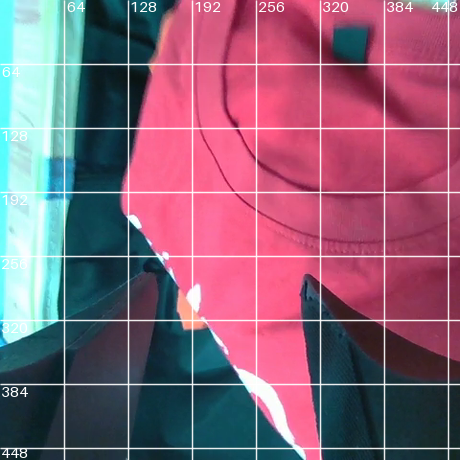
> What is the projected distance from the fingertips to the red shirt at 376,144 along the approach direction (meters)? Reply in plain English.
Measured along the approach axis, the fingertips are short of the red shirt at 376,144 by 0.057 meters.
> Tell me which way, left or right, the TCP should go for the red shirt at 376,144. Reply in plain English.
Horizontally, the red shirt at 376,144 is offset from the gripper to the right.
